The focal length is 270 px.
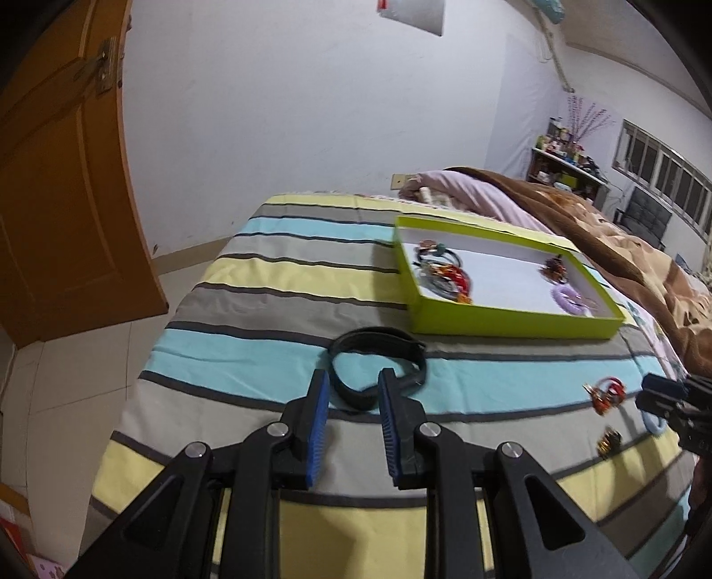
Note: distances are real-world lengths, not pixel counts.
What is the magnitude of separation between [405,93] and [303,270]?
4.341 feet

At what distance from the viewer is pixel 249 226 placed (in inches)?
12.50

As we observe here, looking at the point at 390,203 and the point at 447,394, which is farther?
the point at 390,203

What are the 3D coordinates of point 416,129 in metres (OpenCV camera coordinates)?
(0.344, -0.934, 1.208)

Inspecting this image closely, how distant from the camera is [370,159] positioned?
48.16 inches

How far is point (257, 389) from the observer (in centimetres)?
15.6

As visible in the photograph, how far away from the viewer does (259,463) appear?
0.06 metres

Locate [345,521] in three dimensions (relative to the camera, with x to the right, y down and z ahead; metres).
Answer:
(-0.003, 0.106, 0.104)

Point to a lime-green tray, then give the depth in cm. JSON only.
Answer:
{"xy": [512, 322], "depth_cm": 19.2}

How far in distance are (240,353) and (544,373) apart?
23.7 centimetres

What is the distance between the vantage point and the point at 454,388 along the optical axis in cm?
17.0

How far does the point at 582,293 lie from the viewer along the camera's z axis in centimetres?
27.8

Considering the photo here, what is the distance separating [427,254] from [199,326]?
241mm

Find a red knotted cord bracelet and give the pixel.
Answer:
[608,392]

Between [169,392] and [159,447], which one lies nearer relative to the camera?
[159,447]

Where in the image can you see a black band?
(378, 363)

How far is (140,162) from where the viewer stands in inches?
28.74

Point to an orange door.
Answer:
(58,178)

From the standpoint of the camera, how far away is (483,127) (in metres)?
1.36

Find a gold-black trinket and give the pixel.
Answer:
(610, 441)

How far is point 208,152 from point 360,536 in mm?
1204

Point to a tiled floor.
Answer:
(58,379)

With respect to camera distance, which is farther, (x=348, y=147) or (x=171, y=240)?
(x=348, y=147)
